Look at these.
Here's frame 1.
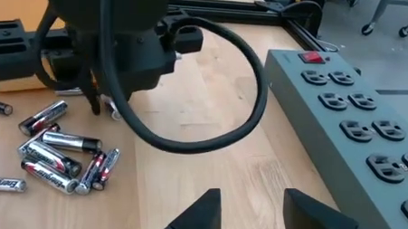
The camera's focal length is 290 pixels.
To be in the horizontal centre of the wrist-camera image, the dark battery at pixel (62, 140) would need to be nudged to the right.
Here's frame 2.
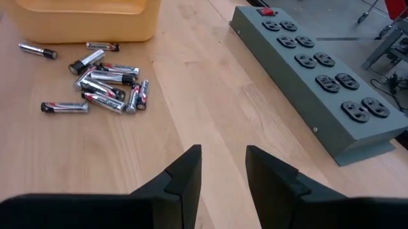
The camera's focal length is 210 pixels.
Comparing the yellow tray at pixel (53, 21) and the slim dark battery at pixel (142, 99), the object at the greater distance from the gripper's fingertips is the yellow tray.
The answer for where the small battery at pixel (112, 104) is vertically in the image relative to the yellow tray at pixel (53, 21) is down.
